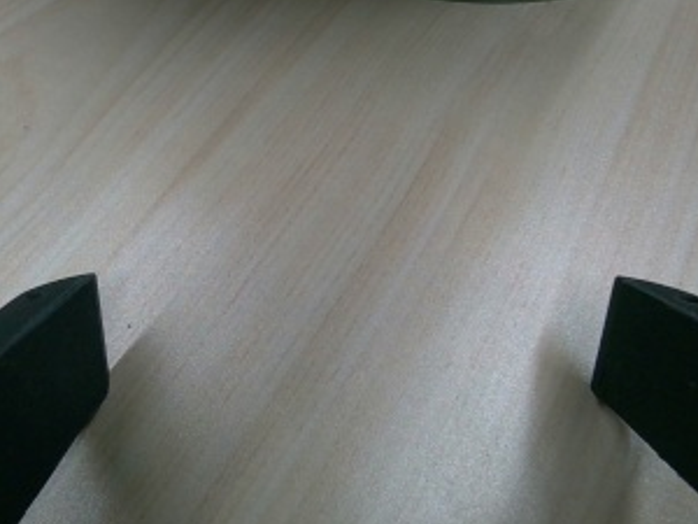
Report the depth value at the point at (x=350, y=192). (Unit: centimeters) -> 11.7 cm
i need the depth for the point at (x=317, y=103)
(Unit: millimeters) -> 128 mm
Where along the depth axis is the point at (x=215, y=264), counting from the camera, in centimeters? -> 10.6 cm
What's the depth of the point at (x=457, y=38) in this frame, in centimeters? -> 14.3 cm
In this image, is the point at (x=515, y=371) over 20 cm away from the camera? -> no
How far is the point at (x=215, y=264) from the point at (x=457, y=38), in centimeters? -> 9.3 cm
